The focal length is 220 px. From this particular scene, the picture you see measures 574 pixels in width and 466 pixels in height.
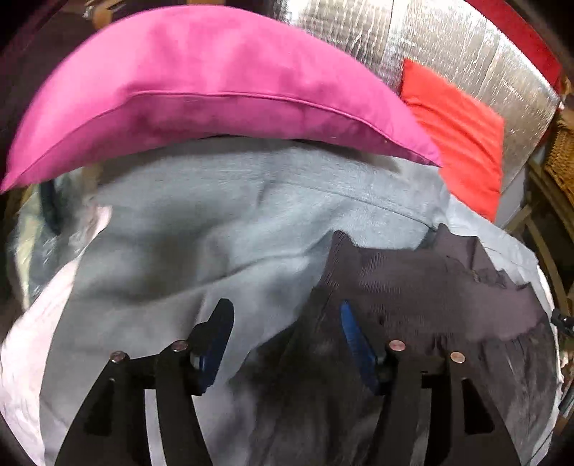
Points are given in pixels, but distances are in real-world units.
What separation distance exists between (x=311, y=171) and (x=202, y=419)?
228 millimetres

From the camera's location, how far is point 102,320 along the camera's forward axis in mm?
138

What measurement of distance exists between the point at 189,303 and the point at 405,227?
0.233 meters

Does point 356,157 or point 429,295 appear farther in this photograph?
point 356,157

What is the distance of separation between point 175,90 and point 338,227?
0.177 metres

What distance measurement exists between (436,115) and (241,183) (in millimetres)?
515

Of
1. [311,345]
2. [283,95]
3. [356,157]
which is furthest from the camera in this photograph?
[356,157]

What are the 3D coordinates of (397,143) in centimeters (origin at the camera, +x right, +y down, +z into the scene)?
(9.4, -8.6, 15.3)

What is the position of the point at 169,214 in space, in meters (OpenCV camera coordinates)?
(-0.109, -0.030, 0.187)

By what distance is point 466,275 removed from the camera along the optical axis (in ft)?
0.626

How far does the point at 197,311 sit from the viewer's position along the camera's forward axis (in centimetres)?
15.9

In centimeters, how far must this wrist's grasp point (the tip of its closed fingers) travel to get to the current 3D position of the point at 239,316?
5.2

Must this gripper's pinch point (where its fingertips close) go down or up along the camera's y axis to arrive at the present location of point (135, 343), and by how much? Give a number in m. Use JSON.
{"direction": "down", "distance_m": 0.044}

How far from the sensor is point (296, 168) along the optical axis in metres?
0.197

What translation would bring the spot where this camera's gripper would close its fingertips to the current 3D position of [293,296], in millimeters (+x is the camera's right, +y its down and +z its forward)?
(7, 7, 49)

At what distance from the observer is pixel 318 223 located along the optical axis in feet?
0.666

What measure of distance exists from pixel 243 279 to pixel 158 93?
0.501 feet

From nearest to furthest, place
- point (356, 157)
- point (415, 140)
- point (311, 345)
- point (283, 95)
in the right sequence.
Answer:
point (283, 95) → point (311, 345) → point (415, 140) → point (356, 157)

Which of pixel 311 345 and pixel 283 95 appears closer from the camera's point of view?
pixel 283 95

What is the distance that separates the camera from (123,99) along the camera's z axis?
0.080 metres

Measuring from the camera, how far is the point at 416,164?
0.262 metres

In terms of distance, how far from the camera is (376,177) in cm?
22.0

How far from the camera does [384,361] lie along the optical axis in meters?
0.068

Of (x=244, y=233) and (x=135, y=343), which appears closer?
(x=135, y=343)

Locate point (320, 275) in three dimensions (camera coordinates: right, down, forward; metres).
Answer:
(0.031, 0.026, 0.194)

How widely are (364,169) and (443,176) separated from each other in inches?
12.54

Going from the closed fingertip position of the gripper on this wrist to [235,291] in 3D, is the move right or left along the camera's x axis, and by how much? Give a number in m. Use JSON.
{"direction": "left", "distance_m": 0.041}
